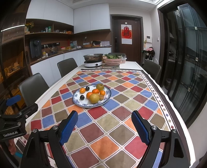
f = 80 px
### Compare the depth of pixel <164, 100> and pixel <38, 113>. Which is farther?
Pixel <164, 100> is farther.

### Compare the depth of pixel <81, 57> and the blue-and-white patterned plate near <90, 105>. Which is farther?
Pixel <81, 57> is farther.

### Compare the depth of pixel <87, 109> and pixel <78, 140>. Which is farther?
Pixel <87, 109> is farther.

